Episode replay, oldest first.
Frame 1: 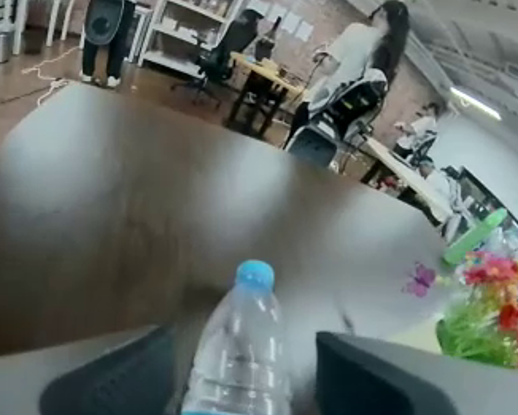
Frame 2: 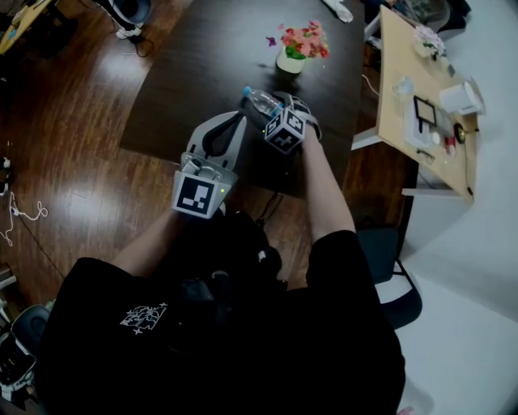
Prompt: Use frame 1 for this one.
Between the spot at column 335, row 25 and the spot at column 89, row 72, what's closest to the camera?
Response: The spot at column 89, row 72

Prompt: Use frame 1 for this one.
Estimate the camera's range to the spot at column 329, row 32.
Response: 3.75 m

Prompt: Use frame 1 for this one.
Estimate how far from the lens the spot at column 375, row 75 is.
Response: 1.10 m

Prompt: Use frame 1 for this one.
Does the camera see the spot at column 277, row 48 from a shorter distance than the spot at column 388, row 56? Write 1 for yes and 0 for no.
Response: 0

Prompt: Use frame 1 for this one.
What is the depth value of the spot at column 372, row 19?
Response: 1.14 m

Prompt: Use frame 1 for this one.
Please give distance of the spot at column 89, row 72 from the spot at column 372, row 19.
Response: 2.70 m

